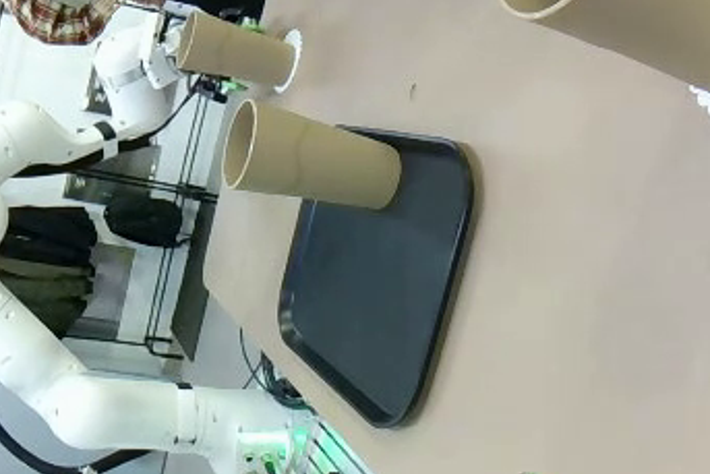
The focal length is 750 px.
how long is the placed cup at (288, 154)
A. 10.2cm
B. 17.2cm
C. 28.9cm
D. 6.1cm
B

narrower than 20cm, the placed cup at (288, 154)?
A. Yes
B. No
A

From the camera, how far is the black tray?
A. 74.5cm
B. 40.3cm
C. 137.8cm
A

